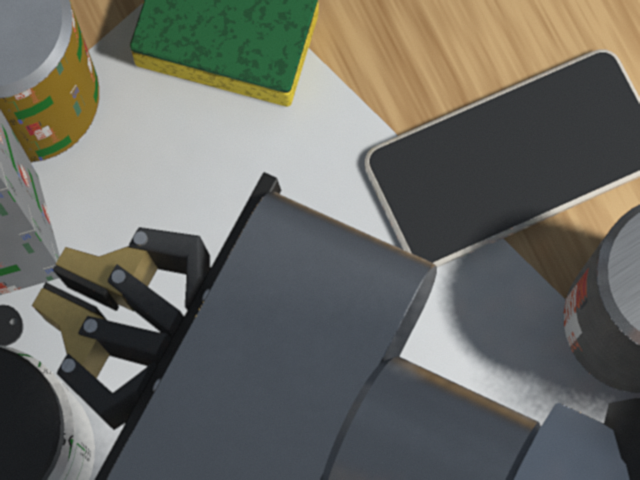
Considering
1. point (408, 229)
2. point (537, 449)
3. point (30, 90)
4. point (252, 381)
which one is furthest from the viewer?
point (408, 229)

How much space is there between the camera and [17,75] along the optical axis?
750 millimetres

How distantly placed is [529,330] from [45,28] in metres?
0.283

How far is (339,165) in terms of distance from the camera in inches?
33.68

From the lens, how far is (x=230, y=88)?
85.7 centimetres

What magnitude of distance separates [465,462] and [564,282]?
349 millimetres

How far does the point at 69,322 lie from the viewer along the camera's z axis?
55.2 centimetres

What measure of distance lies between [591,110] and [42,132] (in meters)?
0.280

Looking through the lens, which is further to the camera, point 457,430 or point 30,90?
point 30,90

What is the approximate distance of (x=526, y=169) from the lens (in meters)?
0.847

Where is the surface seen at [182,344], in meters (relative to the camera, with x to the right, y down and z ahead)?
(-0.045, 0.034, 0.542)

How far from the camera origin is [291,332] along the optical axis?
0.539 meters

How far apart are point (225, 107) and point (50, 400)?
208mm

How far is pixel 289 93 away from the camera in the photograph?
84.3cm

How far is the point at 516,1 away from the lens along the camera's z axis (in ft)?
2.881

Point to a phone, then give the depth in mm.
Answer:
[510,159], 848 mm

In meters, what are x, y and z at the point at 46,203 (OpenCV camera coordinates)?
(-0.141, -0.019, 0.850)

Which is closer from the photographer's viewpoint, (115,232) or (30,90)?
(30,90)
